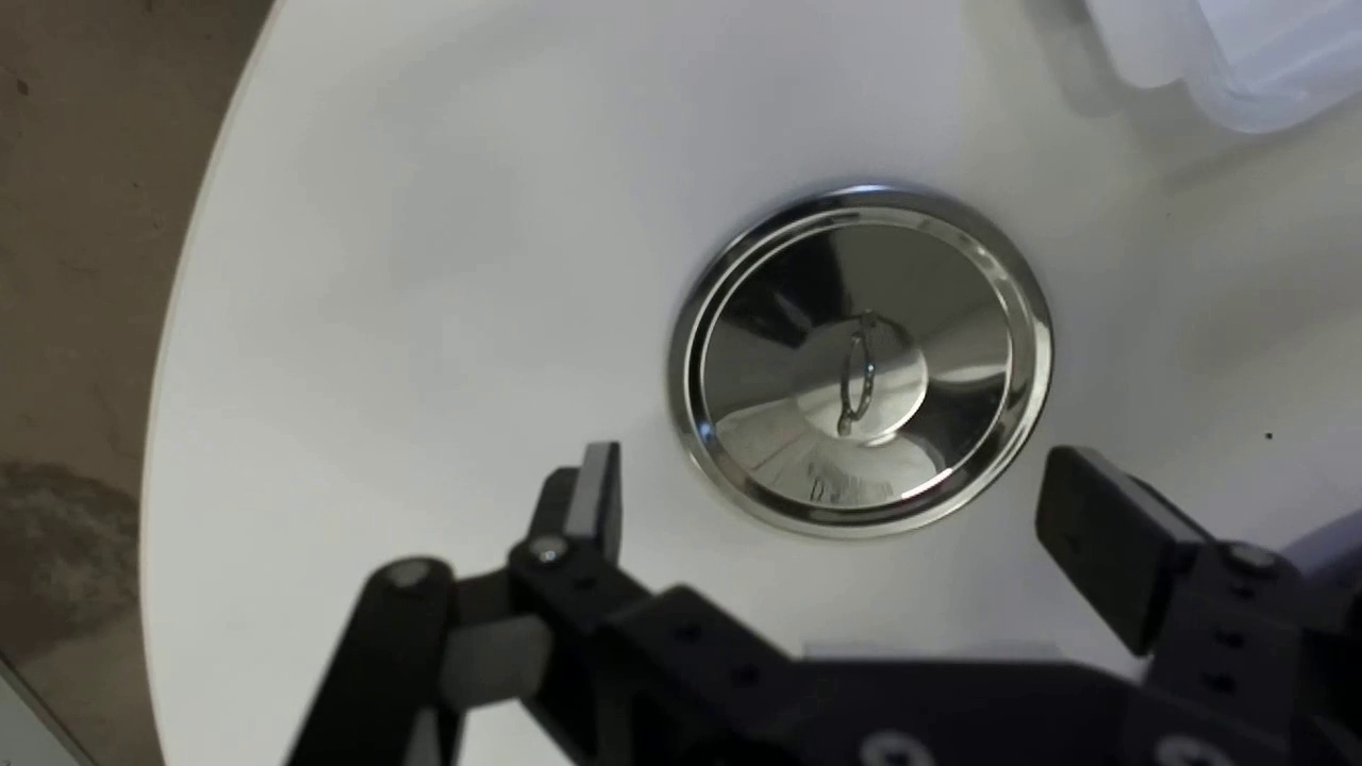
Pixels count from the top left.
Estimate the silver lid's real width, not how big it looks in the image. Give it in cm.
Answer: Probably around 9.9 cm.
